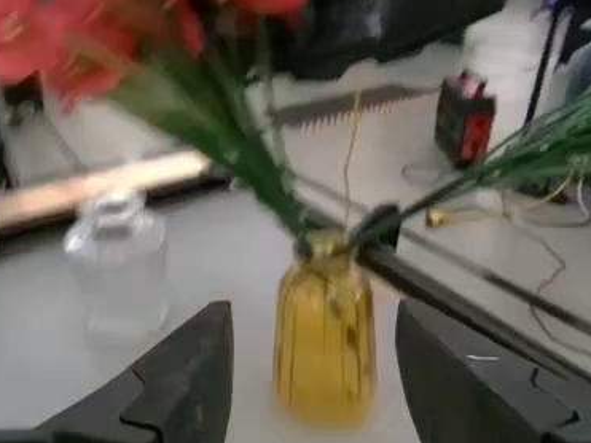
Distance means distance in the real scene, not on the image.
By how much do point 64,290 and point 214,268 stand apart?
128 mm

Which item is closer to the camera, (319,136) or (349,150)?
(349,150)

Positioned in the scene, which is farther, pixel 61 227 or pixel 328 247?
pixel 61 227

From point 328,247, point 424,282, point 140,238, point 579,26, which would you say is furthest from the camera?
point 579,26

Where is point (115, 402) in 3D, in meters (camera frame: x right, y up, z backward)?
(-0.022, -0.022, -0.062)

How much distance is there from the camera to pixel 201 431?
74mm

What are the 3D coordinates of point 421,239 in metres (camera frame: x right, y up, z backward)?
(0.542, -0.082, -2.283)

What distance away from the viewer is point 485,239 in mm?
2295

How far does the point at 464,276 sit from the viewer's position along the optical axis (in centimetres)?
204.2

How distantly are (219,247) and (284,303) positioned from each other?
0.203m

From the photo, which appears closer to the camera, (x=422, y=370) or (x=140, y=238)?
(x=422, y=370)

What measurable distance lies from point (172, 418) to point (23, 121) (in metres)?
3.792

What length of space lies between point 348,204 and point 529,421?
2.505 meters

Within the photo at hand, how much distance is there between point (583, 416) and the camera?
0.203ft

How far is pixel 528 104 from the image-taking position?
130.10 inches

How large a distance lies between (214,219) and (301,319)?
0.271 m

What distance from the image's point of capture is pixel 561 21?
2899 millimetres

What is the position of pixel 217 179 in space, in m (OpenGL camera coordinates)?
(-0.094, 0.050, -0.612)

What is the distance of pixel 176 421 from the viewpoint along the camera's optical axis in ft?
0.201

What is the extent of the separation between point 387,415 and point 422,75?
15.312 ft

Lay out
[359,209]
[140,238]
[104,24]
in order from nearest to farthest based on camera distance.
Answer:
1. [104,24]
2. [140,238]
3. [359,209]

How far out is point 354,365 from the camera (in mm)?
298

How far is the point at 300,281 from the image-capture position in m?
0.297
